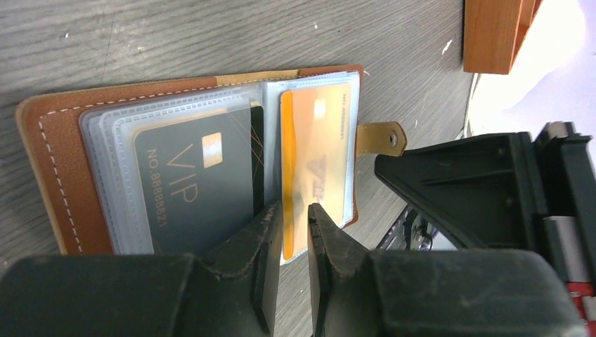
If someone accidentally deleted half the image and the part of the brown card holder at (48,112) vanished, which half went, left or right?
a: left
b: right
a

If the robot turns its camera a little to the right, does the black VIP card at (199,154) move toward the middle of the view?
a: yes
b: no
b

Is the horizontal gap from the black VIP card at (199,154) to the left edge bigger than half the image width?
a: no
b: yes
a

